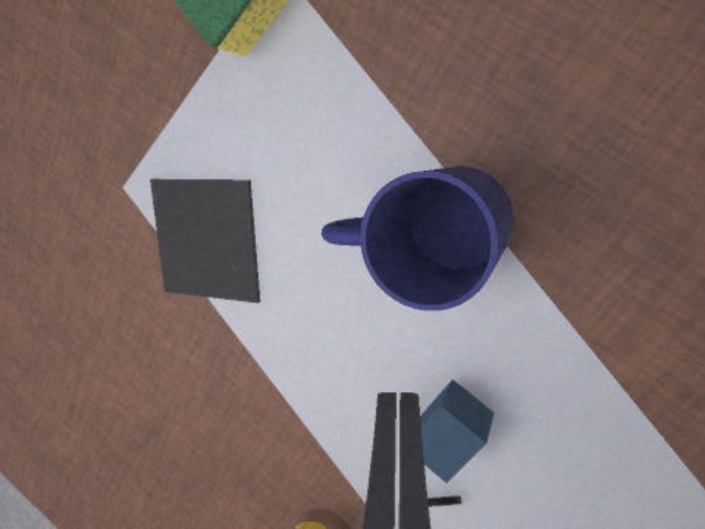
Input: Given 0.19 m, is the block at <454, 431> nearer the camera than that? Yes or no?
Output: No.
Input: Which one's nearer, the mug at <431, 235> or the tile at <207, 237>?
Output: The mug.
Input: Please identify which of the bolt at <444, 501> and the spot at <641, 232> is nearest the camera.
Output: The spot at <641, 232>.
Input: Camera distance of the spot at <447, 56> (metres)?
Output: 0.261 m.
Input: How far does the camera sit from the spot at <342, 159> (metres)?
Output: 0.303 m.
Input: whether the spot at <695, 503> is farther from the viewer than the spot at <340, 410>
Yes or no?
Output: No.
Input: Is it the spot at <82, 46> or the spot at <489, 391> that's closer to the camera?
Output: The spot at <489, 391>.
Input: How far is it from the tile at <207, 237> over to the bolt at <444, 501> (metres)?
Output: 0.266 m.
